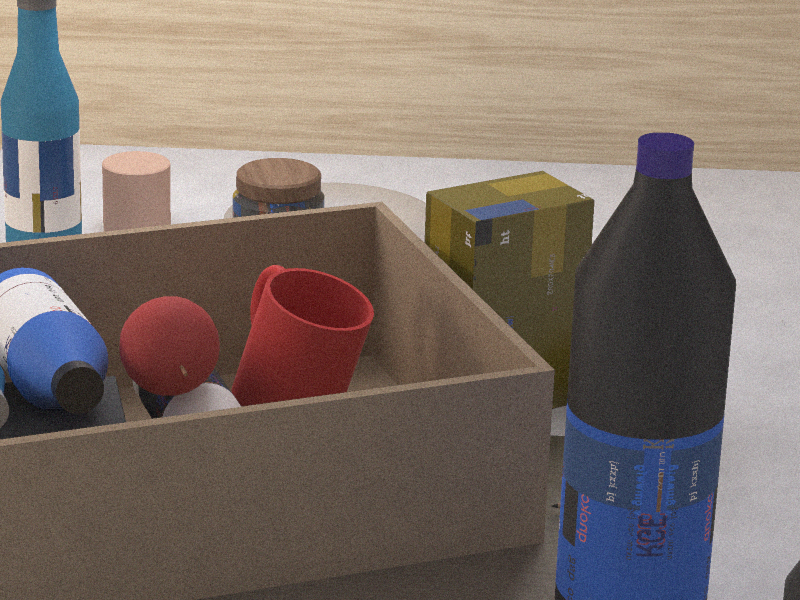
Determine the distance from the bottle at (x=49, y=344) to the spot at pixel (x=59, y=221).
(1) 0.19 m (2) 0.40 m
(2)

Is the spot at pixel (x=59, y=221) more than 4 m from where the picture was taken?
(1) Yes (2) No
(2)

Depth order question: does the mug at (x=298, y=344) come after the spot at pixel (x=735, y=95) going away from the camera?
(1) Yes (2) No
(2)

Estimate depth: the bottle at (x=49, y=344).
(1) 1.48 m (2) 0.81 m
(1)

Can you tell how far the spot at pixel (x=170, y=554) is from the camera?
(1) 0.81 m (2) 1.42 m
(2)

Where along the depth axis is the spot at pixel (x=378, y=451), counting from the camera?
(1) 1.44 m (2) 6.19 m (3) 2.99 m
(1)

